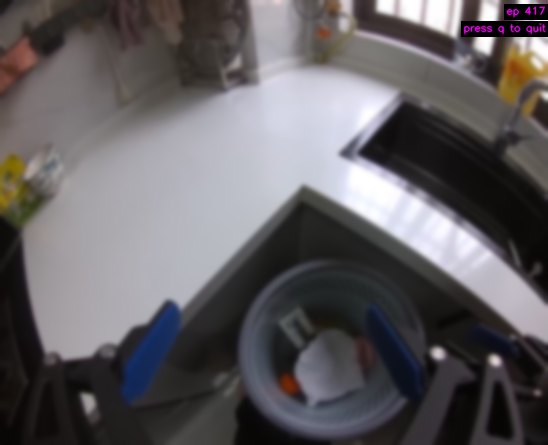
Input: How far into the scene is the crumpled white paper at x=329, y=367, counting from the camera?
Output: about 368 millimetres
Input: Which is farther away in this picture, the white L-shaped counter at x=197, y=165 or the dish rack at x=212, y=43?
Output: the dish rack
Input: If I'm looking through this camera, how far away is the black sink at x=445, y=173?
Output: about 556 millimetres
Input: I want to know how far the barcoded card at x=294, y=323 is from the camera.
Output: about 418 millimetres
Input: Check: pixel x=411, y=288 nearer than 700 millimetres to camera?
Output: yep
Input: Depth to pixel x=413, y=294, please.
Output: about 338 millimetres
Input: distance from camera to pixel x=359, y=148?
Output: about 379 millimetres
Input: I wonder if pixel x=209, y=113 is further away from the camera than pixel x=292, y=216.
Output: yep
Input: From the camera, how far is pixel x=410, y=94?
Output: about 544 millimetres
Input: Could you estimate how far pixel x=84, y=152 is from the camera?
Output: about 466 millimetres
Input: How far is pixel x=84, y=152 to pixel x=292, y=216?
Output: about 592 millimetres
